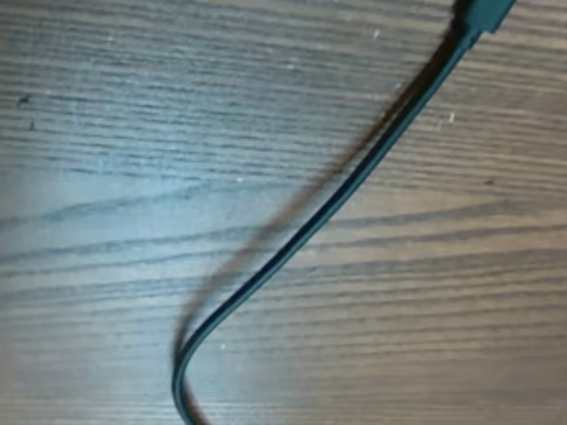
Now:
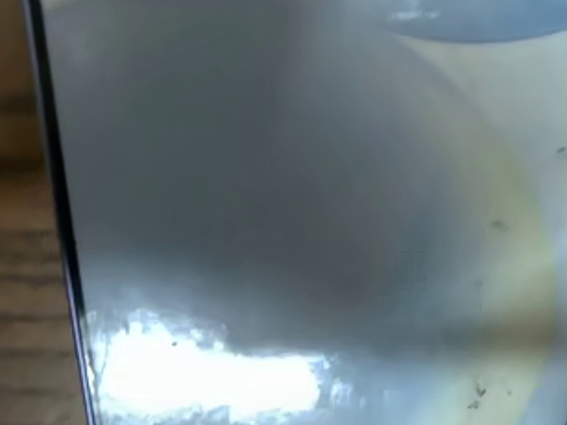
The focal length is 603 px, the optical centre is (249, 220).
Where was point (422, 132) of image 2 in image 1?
out of view
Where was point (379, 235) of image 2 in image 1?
out of view
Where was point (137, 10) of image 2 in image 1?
out of view
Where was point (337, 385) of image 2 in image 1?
out of view
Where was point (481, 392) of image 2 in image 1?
out of view
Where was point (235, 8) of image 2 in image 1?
out of view
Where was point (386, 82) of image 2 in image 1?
out of view
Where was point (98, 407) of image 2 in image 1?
out of view
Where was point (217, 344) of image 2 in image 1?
out of view
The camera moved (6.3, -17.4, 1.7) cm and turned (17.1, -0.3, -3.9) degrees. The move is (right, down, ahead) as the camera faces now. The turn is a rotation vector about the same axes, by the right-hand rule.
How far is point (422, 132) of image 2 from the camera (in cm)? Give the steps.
In image 1: out of view, so can't triangulate
Depth by eye ≈ 8.1 cm
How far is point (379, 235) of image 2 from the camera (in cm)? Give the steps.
In image 1: out of view, so can't triangulate
Depth by eye ≈ 8.6 cm
